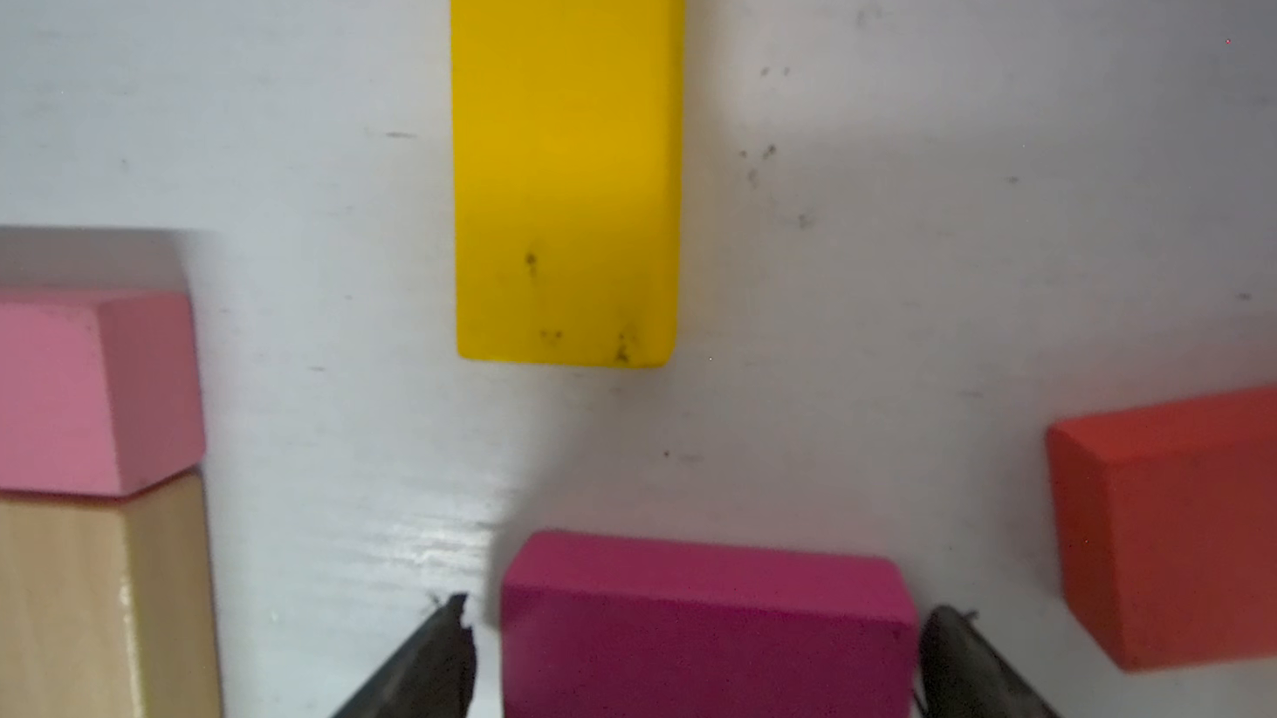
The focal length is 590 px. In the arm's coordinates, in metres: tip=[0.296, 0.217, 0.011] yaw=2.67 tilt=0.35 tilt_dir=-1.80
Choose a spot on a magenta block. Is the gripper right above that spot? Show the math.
Magenta block: pixel (725, 663)
Going straight down, the gripper lands at: (707, 647)
Gap right in the image ≈ 0.004 m
Gap up in the image ≈ 0.004 m
Image right, in the arm's axes = (cos(yaw), sin(yaw)) = (cos(2.67), sin(2.67)) = (-0.891, 0.454)
Image up, in the arm's axes = (-sin(yaw), cos(yaw)) = (-0.454, -0.891)
Move = gap right * image right + gap up * image up = 0.004 * (-0.891, 0.454) + 0.004 * (-0.454, -0.891) = (-0.005, -0.002) m
Goal = tip + move = (0.296, 0.217) + (-0.005, -0.002) = (0.291, 0.215) m
Distance to move = sqrt((-0.005)^2 + (-0.002)^2) = 0.005 m
Lined up (within 0.02 m)? 0.005 < 0.02, so yes
